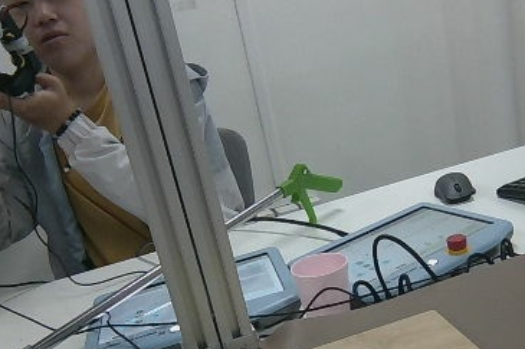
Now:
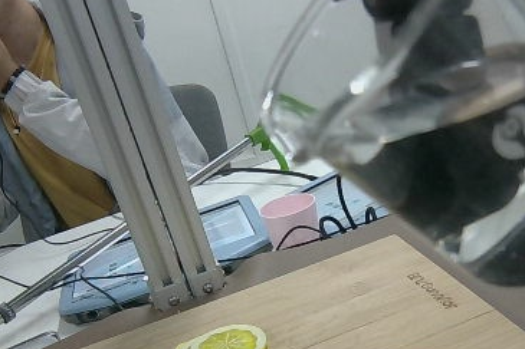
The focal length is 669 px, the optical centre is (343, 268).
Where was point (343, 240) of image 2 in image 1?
[378, 310]
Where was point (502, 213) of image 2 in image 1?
moved
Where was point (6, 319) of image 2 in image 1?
out of view
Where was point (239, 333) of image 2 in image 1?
out of view
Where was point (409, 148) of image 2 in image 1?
moved
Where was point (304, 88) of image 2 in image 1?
moved
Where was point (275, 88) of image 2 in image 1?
moved
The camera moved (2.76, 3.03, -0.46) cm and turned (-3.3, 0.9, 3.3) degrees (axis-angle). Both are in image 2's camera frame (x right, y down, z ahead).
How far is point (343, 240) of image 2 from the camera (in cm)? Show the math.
Match in image 1: (378, 310)
Lens distortion: small
Corrected for the turn = (378, 310) rotated by (3.3, -0.9, -3.3) degrees = (369, 270)
Parallax in y = 270 - 240 = 30 px
Pixels from centre = 270 - 268 = 2 px
Depth = (focal length * move down - pixels from centre * move ahead) / parallax = (669 * 3.03 - 2 * (-0.46)) / 30 = (2027.07 - (-0.92)) / 30 = 2027.99 / 30 = 67.6 cm
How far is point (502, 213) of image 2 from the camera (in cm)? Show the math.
Match in image 1: it moved, so can't triangulate
Estimated depth ≈ 14.6 cm
